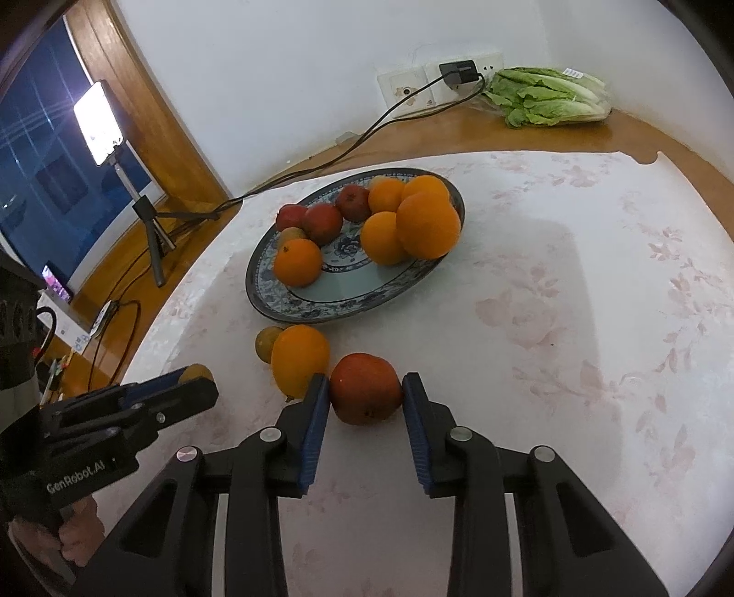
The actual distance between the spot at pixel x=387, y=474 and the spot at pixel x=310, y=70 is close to 525 millimeters.
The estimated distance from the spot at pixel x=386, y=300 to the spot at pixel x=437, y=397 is 55 millimeters.
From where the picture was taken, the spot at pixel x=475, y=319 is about 142 millimeters away.
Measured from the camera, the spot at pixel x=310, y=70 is 338 millimeters away.
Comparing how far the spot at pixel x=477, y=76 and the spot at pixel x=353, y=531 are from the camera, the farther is the spot at pixel x=477, y=76.
